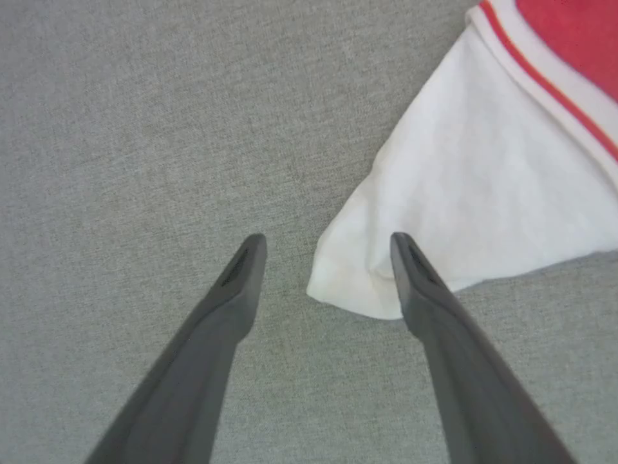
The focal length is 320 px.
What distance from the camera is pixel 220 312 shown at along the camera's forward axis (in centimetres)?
7.6

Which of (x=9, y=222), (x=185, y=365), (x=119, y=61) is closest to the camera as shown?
(x=185, y=365)

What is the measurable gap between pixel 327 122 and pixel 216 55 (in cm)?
6.2

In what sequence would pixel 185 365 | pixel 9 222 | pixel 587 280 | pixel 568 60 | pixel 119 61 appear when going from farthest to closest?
pixel 9 222 → pixel 119 61 → pixel 587 280 → pixel 568 60 → pixel 185 365

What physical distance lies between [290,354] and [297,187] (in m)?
0.081

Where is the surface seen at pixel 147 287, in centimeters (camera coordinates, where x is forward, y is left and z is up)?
(16.4, 8.4, -2.8)

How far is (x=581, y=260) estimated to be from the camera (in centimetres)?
12.7

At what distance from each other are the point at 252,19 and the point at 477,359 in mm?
158

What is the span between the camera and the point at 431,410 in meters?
0.149

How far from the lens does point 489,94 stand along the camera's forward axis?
0.113 metres

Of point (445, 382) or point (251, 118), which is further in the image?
point (251, 118)

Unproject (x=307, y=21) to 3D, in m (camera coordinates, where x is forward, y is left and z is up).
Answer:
(0.135, 0.001, 0.094)

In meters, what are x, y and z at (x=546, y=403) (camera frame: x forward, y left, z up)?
(0.140, -0.109, -0.079)

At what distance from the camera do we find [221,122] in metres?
0.147

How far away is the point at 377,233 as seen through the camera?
0.413 ft

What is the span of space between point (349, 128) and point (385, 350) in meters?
0.103

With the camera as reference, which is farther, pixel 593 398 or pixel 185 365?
pixel 593 398

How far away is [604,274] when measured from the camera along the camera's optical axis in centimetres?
12.7

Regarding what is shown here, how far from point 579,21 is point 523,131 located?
0.146ft

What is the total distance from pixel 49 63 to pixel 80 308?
136 mm

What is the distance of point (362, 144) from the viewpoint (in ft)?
0.444

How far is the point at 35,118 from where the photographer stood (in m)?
0.169

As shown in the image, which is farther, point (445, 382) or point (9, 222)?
point (9, 222)
